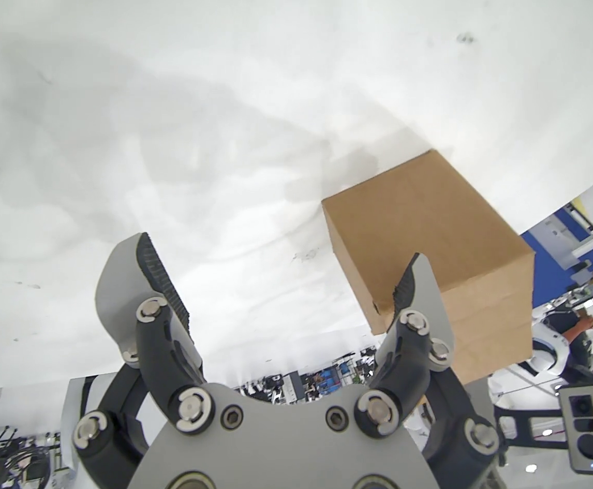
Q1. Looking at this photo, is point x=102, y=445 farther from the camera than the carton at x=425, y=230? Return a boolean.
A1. False

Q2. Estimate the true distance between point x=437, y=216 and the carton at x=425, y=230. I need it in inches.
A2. Close to 0.4 inches.

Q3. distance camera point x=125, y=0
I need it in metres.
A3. I'd say 0.061 metres.

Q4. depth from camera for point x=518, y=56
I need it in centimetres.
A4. About 12.1 centimetres from the camera.

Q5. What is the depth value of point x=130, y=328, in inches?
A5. It's roughly 2.9 inches from the lens.

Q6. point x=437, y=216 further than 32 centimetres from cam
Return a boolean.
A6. False

